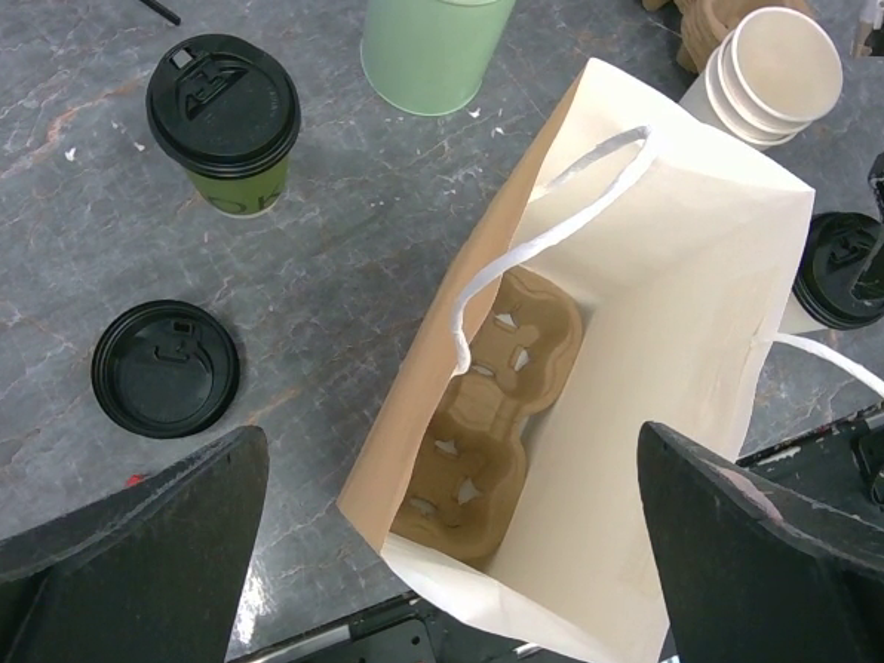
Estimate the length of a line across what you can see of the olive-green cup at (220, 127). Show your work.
True size ≈ 8.5 cm
Endpoints: (180, 162), (285, 72)
Size in pixels = sqrt((285 - 180)^2 + (162 - 72)^2) = 138 px
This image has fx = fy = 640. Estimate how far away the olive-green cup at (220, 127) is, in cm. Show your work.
Distance from the camera = focal length * true size / size in pixels = 640 * 8.5 / 138 = 39.4 cm
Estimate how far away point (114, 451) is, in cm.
44.0
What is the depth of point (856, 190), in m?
0.626
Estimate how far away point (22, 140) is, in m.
0.462
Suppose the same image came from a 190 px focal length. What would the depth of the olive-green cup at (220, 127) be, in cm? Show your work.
Distance from the camera = focal length * true size / size in pixels = 190 * 8.5 / 138 = 11.7 cm
